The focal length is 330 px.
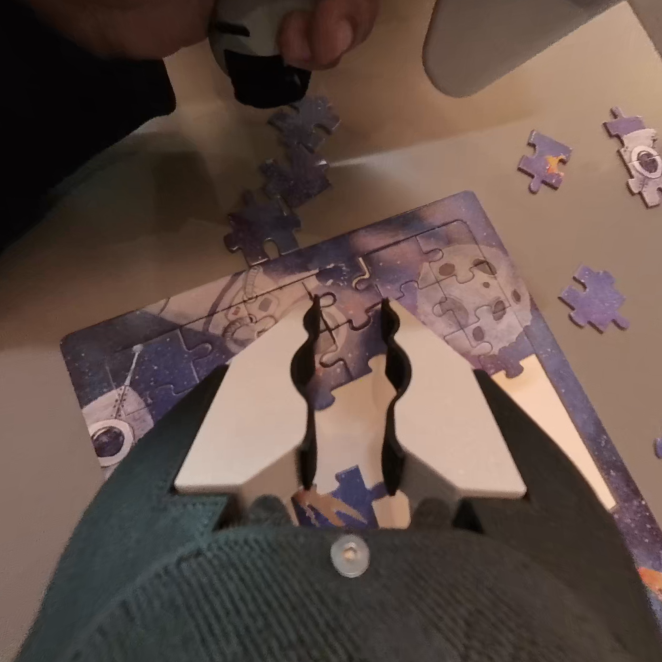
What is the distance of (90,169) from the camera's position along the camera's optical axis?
16.6 centimetres

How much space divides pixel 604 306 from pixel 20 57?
258 millimetres

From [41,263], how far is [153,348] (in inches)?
2.50

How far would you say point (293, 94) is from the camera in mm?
136

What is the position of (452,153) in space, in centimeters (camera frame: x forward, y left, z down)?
(18.4, -7.2, -10.4)

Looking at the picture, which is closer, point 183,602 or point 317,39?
point 183,602

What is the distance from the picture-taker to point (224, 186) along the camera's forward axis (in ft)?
0.557

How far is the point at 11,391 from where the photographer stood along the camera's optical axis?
5.70 inches

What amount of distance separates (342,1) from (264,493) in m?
0.139

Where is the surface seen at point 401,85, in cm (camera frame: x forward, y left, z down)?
(19.1, -4.3, -14.7)

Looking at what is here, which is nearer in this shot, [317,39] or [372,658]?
[372,658]

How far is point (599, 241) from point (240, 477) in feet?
0.737

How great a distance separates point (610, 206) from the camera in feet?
0.608

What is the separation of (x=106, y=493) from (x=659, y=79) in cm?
36.7

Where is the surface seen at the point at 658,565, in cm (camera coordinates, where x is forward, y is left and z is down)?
(14.5, -15.7, 11.2)

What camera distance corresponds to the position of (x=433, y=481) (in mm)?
65

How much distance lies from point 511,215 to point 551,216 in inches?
0.98

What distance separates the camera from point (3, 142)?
11.4 centimetres

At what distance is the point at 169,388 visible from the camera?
5.87 inches

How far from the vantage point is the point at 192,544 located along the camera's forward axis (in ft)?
0.176
